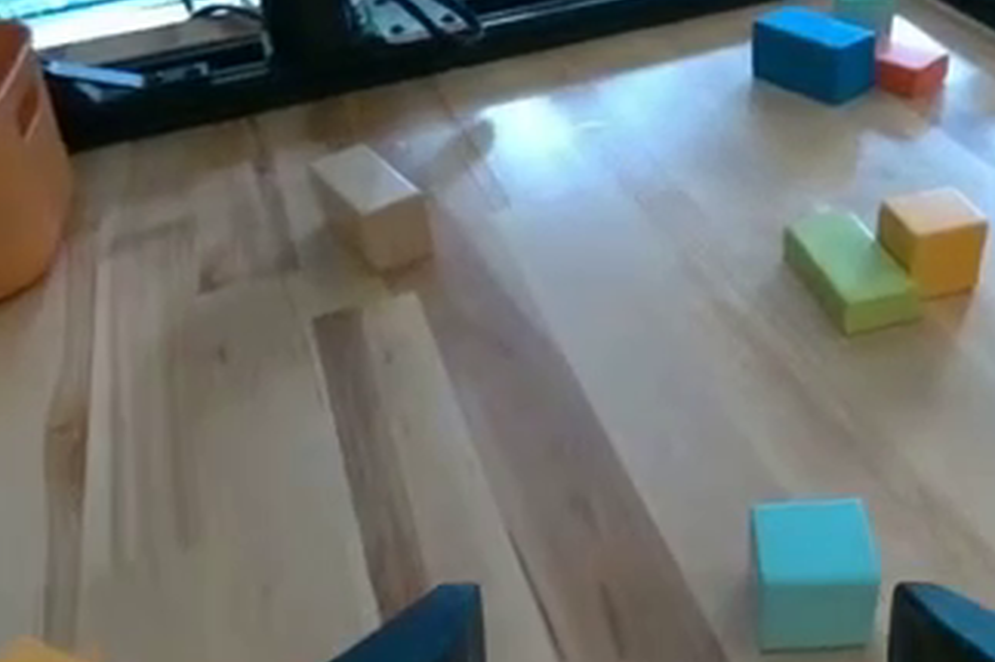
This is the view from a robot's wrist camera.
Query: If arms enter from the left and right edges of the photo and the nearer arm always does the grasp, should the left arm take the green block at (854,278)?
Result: no
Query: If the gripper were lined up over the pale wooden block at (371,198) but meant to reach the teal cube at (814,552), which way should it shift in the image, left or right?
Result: right
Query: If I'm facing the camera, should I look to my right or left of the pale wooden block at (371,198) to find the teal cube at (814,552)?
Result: left
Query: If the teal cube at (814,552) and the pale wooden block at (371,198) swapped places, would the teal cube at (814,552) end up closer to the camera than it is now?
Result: no
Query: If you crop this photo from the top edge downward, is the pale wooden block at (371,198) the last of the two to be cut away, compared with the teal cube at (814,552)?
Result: no
